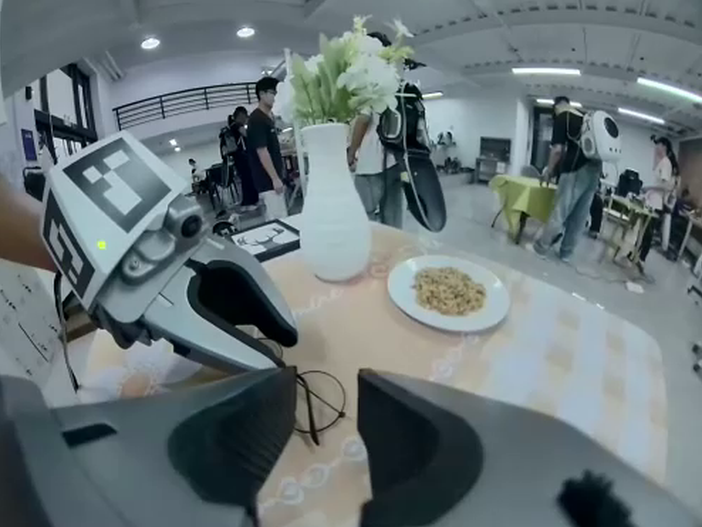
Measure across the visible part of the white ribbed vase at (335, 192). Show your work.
Actual size ≈ 19.5 cm
Edge pixels: (335, 124), (335, 280)
Apparent size = 280 - 124 = 156 px
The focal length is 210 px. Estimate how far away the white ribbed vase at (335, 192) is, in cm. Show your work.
Depth = focal length · actual size / apparent size = 210 · 19.5 / 156 = 26.2 cm
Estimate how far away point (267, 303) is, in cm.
16.6
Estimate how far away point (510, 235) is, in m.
2.170
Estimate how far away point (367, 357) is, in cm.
18.9
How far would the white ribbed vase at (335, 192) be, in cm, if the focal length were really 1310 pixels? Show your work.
Depth = focal length · actual size / apparent size = 1310 · 19.5 / 156 = 163.8 cm
